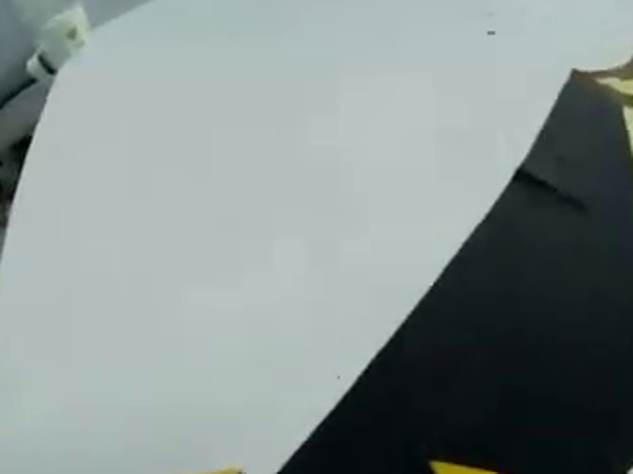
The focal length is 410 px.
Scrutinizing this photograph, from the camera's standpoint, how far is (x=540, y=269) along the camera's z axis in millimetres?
185

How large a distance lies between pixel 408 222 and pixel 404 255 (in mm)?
22

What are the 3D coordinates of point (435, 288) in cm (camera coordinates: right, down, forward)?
(5.7, 2.4, 19.1)

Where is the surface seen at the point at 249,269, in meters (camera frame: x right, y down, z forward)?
(-0.036, 0.017, 0.222)

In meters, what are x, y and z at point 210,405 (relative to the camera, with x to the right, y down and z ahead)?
(-0.050, 0.078, 0.178)

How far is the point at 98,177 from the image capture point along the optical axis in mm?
316

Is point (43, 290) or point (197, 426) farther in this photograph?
point (43, 290)

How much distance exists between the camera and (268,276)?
0.710ft

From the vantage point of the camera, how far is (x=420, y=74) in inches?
12.15

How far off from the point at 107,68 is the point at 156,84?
157mm

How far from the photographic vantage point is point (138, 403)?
185mm

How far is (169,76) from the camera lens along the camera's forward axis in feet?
1.322

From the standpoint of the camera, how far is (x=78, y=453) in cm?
17.1

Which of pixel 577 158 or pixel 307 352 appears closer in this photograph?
pixel 307 352

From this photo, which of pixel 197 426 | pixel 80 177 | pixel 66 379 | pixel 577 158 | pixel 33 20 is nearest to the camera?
pixel 197 426

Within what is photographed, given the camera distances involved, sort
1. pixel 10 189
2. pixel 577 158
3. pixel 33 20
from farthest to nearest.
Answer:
pixel 10 189
pixel 33 20
pixel 577 158

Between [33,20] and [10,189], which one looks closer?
[33,20]

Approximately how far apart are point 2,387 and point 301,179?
0.248 meters

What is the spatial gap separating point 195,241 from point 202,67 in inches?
9.54

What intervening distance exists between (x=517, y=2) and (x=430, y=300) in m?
0.415

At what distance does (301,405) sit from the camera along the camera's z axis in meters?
0.171

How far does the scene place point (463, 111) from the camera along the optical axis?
0.271 metres

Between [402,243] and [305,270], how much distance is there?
0.053 meters
